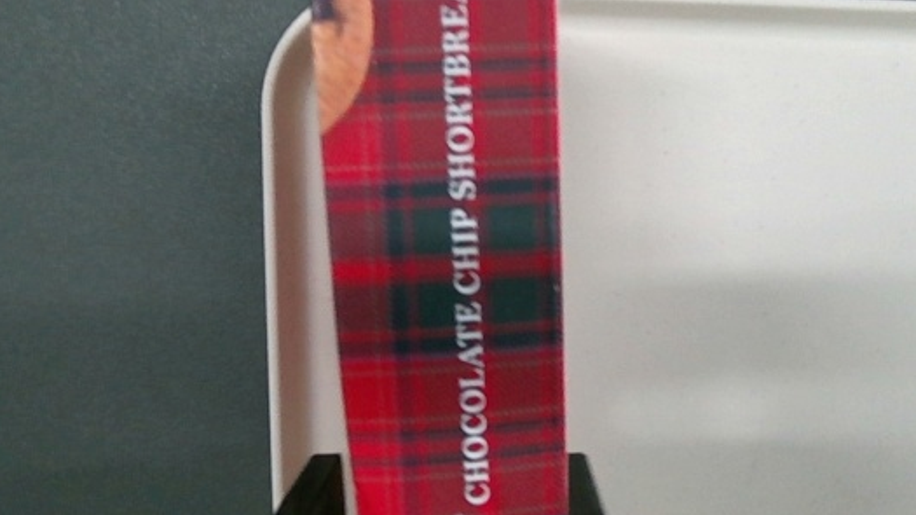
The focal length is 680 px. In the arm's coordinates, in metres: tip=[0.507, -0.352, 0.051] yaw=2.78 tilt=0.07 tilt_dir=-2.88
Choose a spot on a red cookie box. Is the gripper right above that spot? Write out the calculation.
Red cookie box: pixel (444, 267)
Spot straight below the gripper: (441, 475)
Error right in the image ≈ 0.002 m
Error up in the image ≈ 0.057 m
Image right, in the arm's axes = (cos(yaw), sin(yaw)) = (cos(2.78), sin(2.78)) = (-0.935, 0.354)
Image up, in the arm's axes = (-sin(yaw), cos(yaw)) = (-0.354, -0.935)
Move = error right × image right + error up × image up = 0.002 × (-0.935, 0.354) + 0.057 × (-0.354, -0.935) = (-0.022, -0.053) m
New position = tip + move = (0.507, -0.352) + (-0.022, -0.053) = (0.485, -0.405) m
Length of the move = √((-0.022)² + (-0.053)²) = 0.057 m
Lined up (within 0.02 m)? 0.057 ≥ 0.02, so no
